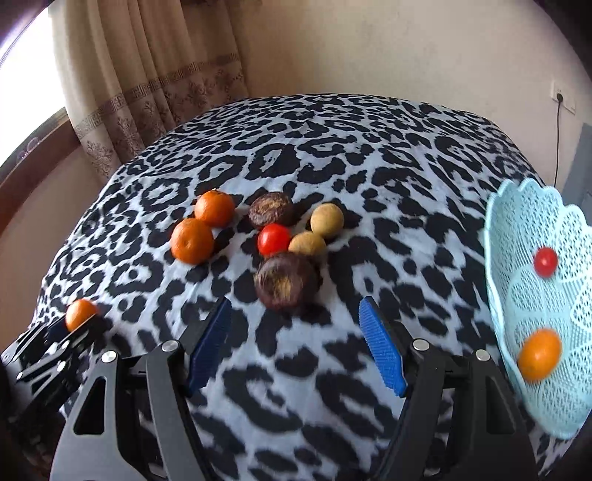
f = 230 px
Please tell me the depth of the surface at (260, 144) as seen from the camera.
That's 29.3 centimetres.
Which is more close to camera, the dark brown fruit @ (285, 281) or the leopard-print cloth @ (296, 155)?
Pretty sure it's the dark brown fruit.
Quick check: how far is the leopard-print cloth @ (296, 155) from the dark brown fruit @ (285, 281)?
Approximately 17.7 centimetres.
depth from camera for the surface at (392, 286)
Depth: 14.9 centimetres.
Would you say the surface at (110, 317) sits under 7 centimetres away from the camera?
nope
